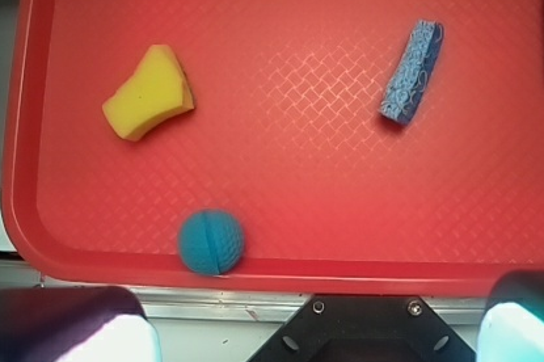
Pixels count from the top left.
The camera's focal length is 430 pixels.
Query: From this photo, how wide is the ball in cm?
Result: 3.9
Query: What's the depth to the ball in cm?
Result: 25.3
